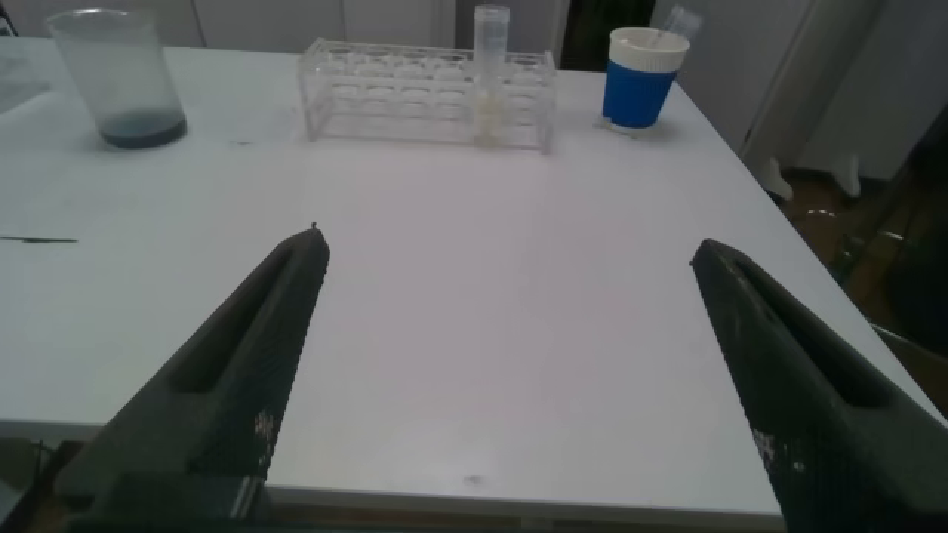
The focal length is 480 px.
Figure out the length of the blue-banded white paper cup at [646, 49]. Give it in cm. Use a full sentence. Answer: Along its longest axis, the blue-banded white paper cup at [646, 49] measures 10.2 centimeters.
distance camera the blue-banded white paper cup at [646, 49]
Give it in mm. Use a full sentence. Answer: The camera is separated from the blue-banded white paper cup at [646, 49] by 452 millimeters.
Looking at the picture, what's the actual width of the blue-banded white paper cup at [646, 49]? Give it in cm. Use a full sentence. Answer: To grasp the blue-banded white paper cup at [646, 49], the gripper must open about 6.2 centimeters.
